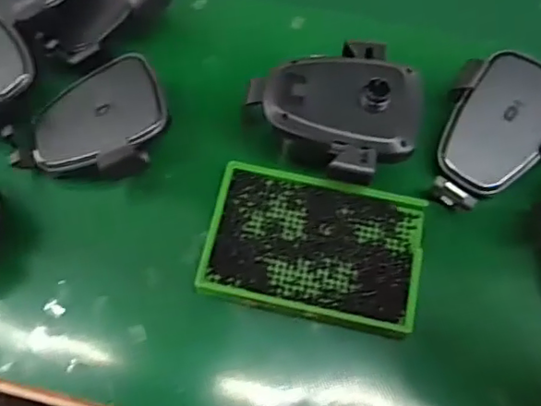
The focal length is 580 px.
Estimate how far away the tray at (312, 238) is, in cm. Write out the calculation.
Edge pixels: (209, 226), (420, 272)
Real span ≈ 14.3 cm
Span in pixels = sqrt((420 - 209)^2 + (272 - 226)^2) = 216 px
Depth = focal length * real span / span in pixels = 580 * 14.3 / 216 = 38.4 cm
